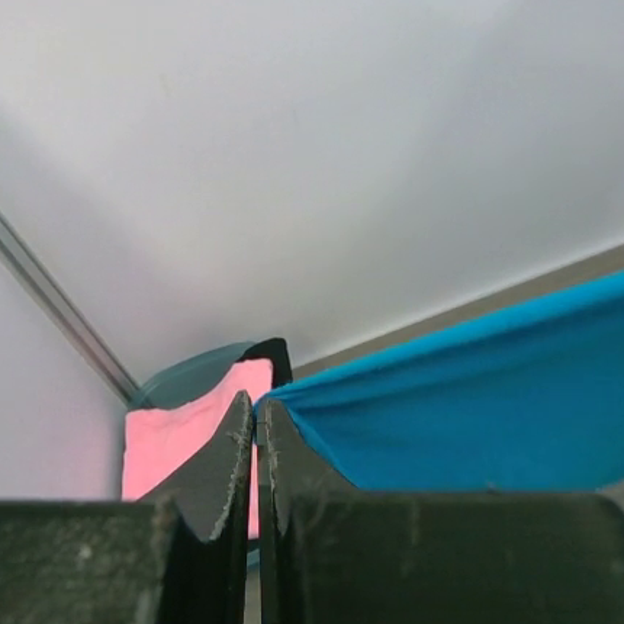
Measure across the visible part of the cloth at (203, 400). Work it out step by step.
True span ≈ 23.4 cm
Edge pixels: (123, 465), (254, 360)
Span in pixels = √((254 - 123)² + (465 - 360)²) = 168 px
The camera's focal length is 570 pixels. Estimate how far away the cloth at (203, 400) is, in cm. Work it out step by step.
Distance from the camera = focal length × true span / span in pixels = 570 × 23.4 / 168 = 79.4 cm
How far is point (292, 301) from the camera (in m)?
0.86
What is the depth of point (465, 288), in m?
0.89
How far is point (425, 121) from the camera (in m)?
0.71
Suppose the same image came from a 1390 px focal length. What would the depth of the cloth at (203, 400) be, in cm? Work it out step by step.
Distance from the camera = focal length × true span / span in pixels = 1390 × 23.4 / 168 = 193.6 cm
